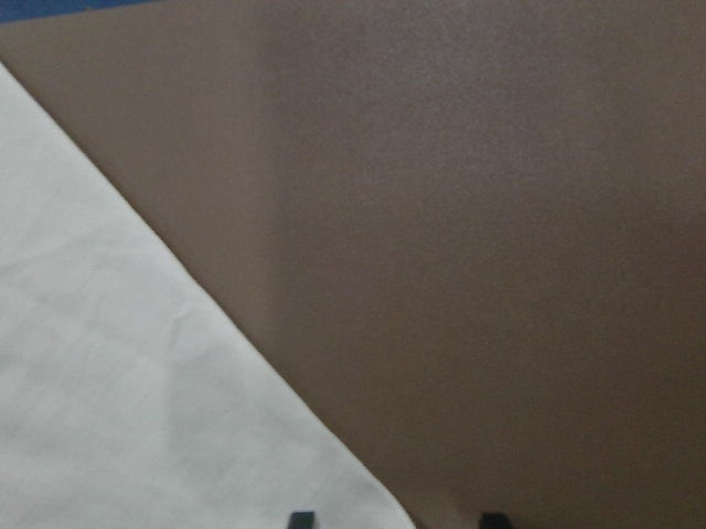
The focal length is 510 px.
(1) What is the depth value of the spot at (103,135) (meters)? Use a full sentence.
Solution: The spot at (103,135) sits 0.171 m from the camera.
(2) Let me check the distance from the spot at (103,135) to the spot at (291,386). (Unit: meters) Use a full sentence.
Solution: distance from the spot at (103,135) to the spot at (291,386) is roughly 0.105 m
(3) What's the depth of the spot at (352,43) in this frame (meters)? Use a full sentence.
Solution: The range from the camera to the spot at (352,43) is 0.159 m.
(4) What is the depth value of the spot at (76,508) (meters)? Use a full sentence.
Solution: Measured from the camera, the spot at (76,508) is 0.165 m away.
